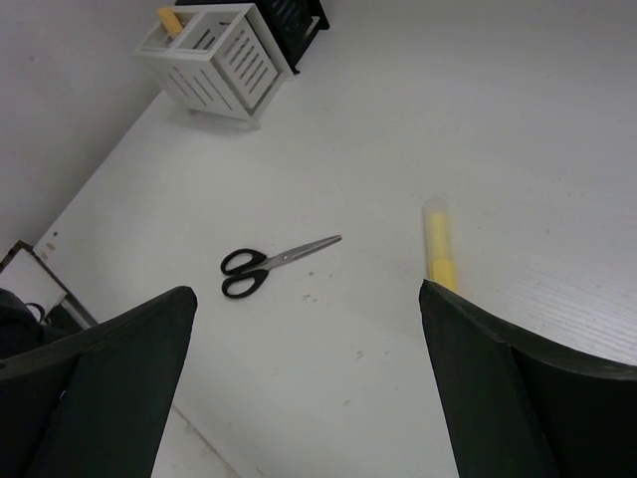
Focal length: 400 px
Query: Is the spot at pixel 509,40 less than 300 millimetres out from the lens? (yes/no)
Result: No
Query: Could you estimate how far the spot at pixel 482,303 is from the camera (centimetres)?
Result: 35.8 centimetres
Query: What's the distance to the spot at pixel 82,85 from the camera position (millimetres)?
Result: 701 millimetres
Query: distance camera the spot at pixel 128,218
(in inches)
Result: 24.6 inches
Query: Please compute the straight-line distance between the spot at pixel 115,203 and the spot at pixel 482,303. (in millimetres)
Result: 590 millimetres
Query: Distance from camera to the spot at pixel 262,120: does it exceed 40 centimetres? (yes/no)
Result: Yes
